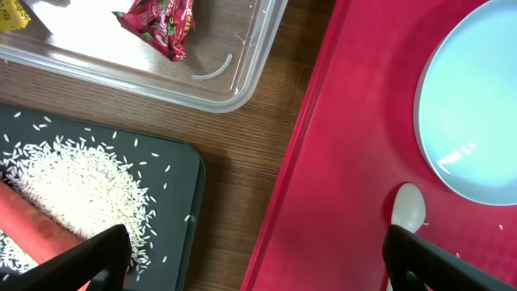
What two moves in the plane perpendicular to the gripper's axis would put the TCP in line with the snack wrapper @ [166, 14]? Reply in plain English.
2.5 inches left and 2.9 inches up should do it.
The snack wrapper @ [166, 14] — how far ahead of the fingertips along the approach axis? Reply in plain English.
I'd say 5.0 inches.
Is the fingertip distance to the black tray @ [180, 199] shorter than 10 inches? Write 1 for yes and 0 for no.
1
